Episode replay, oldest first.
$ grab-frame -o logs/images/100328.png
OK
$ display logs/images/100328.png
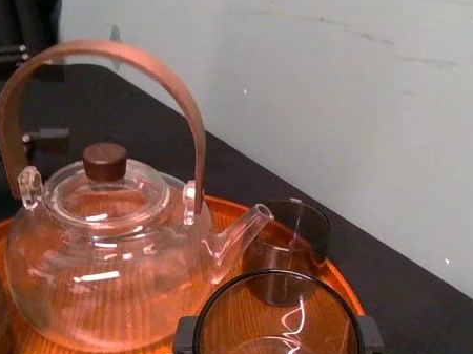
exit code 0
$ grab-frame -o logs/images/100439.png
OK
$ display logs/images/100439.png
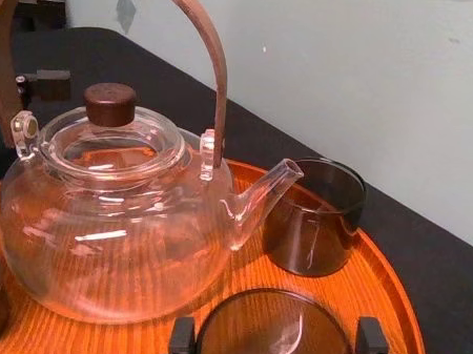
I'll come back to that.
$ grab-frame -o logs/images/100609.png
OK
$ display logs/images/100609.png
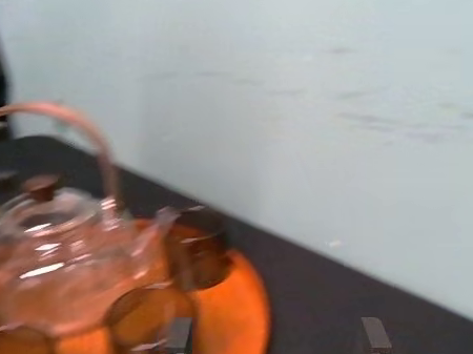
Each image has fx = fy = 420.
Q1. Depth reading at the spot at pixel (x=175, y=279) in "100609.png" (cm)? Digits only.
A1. 41.3

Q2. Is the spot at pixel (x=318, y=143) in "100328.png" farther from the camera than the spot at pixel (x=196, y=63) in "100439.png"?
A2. nope

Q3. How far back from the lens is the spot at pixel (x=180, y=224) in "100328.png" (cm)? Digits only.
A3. 27.6

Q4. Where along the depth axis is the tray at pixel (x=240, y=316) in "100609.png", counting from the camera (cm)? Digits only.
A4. 37.3

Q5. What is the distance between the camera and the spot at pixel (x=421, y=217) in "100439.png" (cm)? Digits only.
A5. 36.8

